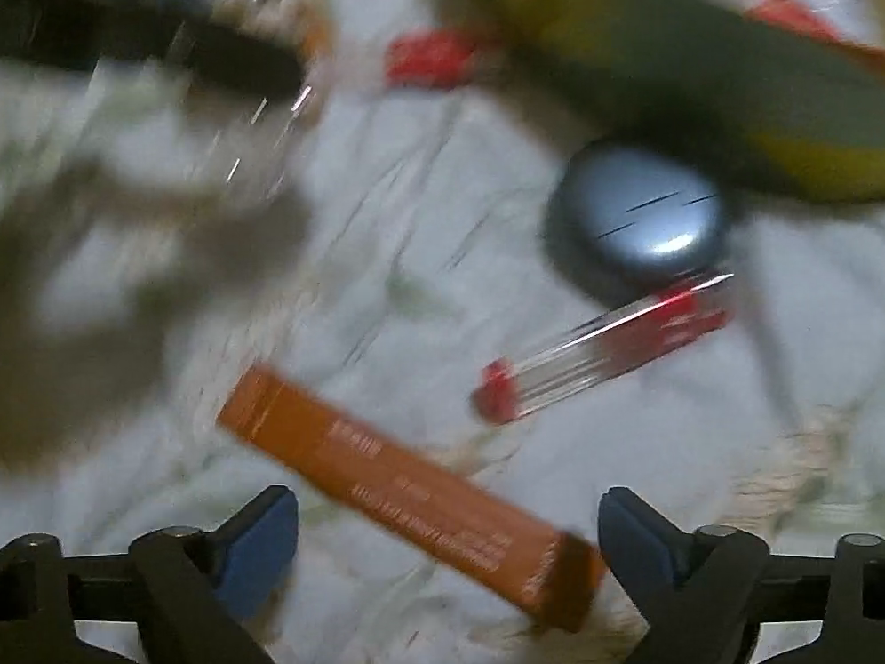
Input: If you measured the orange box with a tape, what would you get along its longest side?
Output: Around 11 centimetres long.
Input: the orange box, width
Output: Somewhere near 2 centimetres.
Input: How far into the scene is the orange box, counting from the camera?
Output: 16 centimetres.
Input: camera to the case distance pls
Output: It's about 17 centimetres away.
